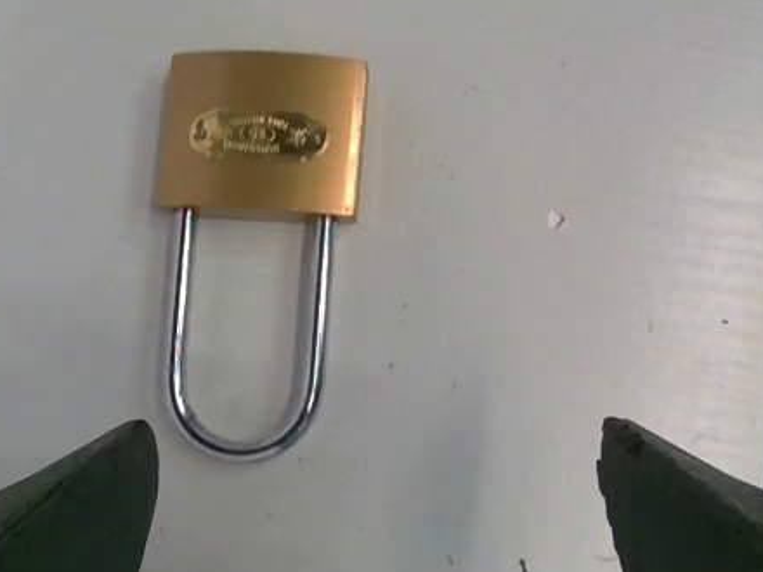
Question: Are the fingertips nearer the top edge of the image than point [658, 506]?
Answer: yes

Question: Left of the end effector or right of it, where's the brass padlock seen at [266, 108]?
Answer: left

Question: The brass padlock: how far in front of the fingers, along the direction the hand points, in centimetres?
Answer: roughly 10.2 centimeters

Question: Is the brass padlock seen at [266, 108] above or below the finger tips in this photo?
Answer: above

